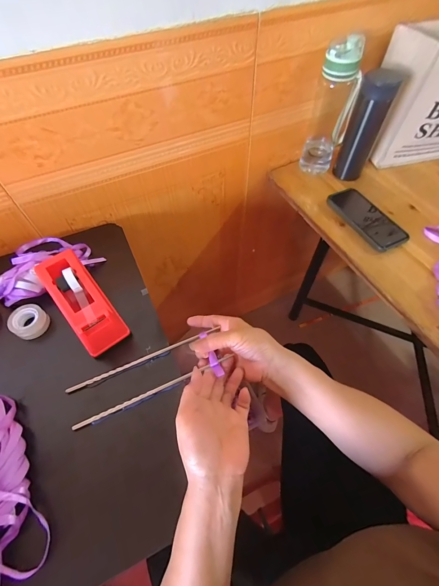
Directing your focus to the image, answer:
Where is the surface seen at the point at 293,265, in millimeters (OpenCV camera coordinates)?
(298, -112, 1117)

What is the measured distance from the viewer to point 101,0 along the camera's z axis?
2.680ft

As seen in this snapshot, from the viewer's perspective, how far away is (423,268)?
49.8cm

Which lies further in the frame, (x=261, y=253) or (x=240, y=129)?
(x=261, y=253)

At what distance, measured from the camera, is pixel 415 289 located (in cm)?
47.7

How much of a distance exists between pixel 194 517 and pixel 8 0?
129.0 centimetres

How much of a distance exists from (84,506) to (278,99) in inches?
28.26

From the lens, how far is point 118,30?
87.1cm

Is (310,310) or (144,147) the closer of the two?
(144,147)

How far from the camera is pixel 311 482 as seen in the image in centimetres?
57.1

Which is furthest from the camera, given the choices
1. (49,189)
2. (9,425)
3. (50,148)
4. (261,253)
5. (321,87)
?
(261,253)

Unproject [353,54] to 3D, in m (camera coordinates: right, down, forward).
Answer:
(0.225, -0.402, 0.471)

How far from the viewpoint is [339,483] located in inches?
22.45

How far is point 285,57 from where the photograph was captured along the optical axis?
49.4cm

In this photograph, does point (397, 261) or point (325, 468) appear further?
point (325, 468)

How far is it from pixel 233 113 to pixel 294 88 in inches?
5.26

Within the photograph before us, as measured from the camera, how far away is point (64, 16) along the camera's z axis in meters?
0.836

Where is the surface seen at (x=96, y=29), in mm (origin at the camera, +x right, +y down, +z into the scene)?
(-380, -808, 859)

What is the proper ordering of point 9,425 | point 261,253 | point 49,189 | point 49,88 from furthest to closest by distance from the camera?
1. point 261,253
2. point 49,189
3. point 49,88
4. point 9,425

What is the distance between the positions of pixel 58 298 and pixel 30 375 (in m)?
0.122

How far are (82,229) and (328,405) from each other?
0.536 meters

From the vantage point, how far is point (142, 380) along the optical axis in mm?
377

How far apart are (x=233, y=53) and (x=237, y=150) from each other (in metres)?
0.165
